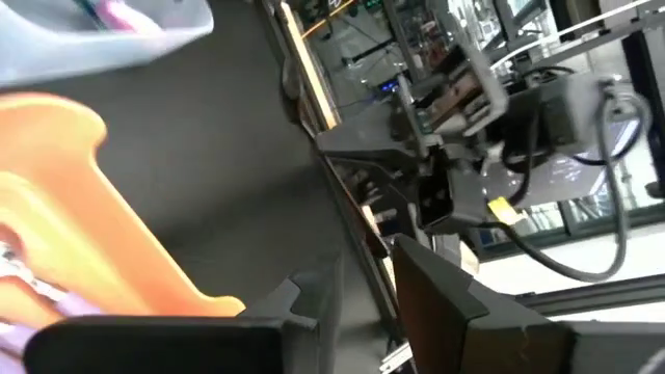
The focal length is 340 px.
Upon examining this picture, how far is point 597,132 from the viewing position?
0.251 metres

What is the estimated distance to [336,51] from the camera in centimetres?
399.3

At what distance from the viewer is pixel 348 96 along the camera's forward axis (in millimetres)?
3906

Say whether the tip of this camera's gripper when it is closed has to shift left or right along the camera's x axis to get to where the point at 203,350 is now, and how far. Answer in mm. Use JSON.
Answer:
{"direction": "left", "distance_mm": 24}

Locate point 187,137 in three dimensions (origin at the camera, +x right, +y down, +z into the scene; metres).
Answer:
(-0.163, -0.058, 0.369)

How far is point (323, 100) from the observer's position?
2.498 ft

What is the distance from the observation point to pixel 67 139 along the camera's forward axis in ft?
0.656

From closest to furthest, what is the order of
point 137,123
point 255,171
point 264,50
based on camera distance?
point 137,123 < point 255,171 < point 264,50

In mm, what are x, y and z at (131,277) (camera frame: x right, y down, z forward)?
(-154, 66, 251)

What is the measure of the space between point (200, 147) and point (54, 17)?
0.532 ft

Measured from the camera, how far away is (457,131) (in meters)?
0.253

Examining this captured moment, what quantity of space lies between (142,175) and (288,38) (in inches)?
19.27

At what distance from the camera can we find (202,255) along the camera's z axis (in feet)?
1.112

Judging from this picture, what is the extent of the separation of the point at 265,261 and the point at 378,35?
393.2 centimetres

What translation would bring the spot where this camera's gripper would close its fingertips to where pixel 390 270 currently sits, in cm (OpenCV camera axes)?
(11.6, 16.6, 66.7)

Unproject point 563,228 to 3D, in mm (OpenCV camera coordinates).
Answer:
(2237, 367, 3270)

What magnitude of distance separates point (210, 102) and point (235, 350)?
43.2 cm

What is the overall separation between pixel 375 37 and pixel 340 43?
42.1 cm

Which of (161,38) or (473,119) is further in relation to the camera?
(161,38)

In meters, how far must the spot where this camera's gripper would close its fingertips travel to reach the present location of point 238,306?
0.183

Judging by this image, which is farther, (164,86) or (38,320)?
(164,86)

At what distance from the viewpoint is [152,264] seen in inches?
9.64

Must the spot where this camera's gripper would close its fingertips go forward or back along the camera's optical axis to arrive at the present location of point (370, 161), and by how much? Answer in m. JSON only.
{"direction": "forward", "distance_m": 0.158}

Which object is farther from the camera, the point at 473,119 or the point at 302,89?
the point at 302,89

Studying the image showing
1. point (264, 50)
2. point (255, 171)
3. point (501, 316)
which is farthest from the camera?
point (264, 50)

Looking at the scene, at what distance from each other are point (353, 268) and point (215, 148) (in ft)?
1.194

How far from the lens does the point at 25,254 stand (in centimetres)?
20.9
